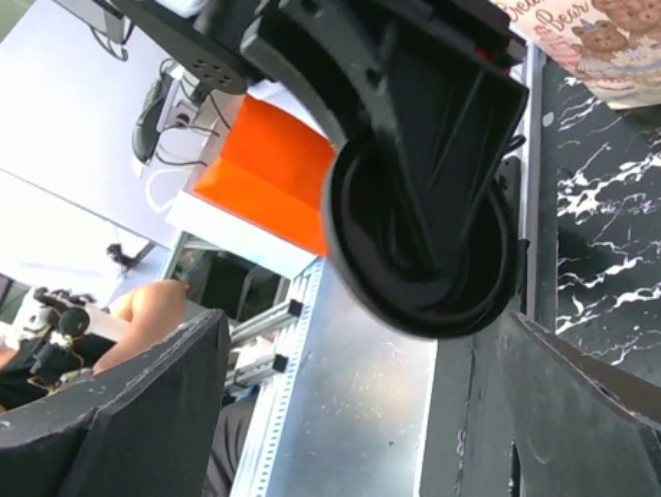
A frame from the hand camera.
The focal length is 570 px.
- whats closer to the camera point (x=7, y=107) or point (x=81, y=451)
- Point (x=81, y=451)
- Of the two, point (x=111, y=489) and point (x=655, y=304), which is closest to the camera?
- Point (x=111, y=489)
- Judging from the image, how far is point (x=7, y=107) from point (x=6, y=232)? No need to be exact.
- 1122mm
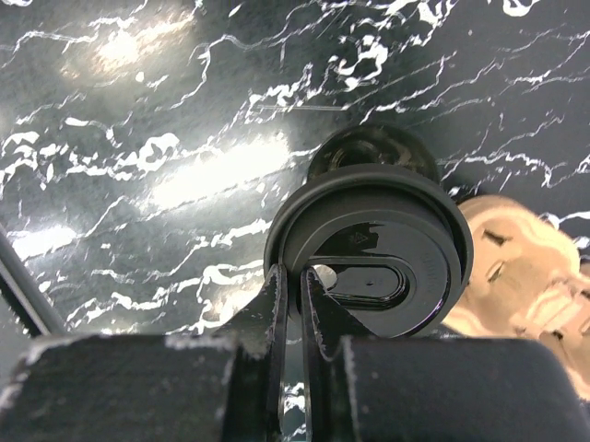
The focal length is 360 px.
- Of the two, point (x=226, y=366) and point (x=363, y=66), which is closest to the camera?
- Point (x=226, y=366)
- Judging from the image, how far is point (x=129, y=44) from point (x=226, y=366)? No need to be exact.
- 326mm
